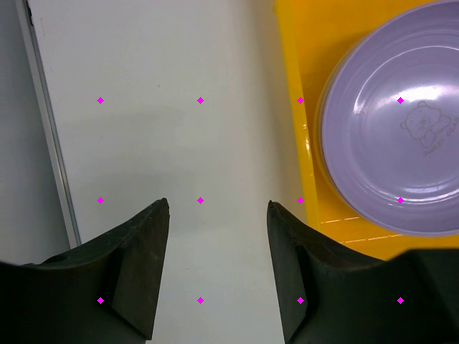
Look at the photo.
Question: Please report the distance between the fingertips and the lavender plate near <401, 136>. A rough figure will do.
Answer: approximately 197 millimeters

